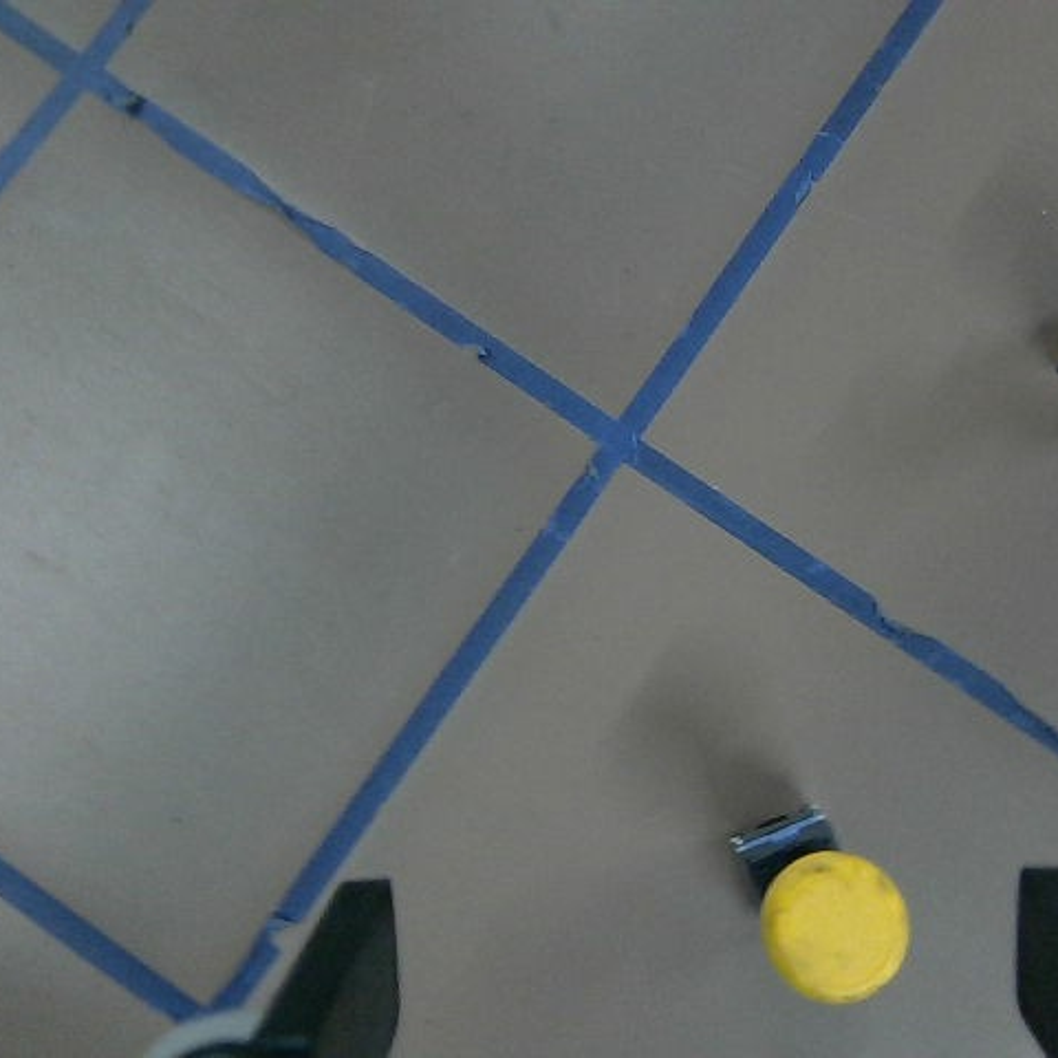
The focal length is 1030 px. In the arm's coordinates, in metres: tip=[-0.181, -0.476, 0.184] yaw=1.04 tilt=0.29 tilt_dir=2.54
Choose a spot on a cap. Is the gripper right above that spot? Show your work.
Cap: pixel (832, 909)
Where the gripper would land: (651, 798)
Offset right in the image ≈ 0.046 m
Offset up in the image ≈ -0.024 m
Image right, in the arm's axes = (cos(yaw), sin(yaw)) = (cos(1.04), sin(1.04)) = (0.506, 0.862)
Image up, in the arm's axes = (-sin(yaw), cos(yaw)) = (-0.862, 0.506)
Move = offset right · image right + offset up · image up = 0.046 · (0.506, 0.862) + (-0.024) · (-0.862, 0.506) = (0.044, 0.028) m
New position = tip + move = (-0.181, -0.476) + (0.044, 0.028) = (-0.137, -0.448) m
Distance to move = √(0.044² + 0.028²) = 0.052 m
Lined up (within 0.02 m)? 0.052 ≥ 0.02, so no
